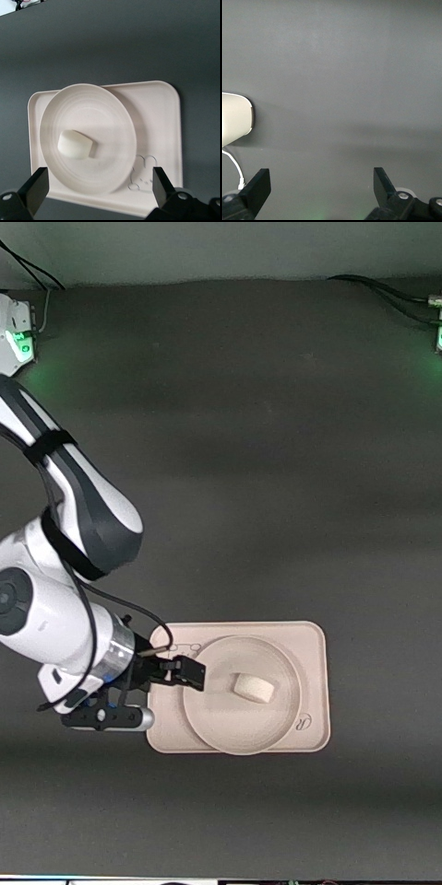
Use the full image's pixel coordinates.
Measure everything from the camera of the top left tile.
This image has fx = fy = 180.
Give me the width of the bun at (76, 144), please. I need it in inches.
Answer:
2.4 inches
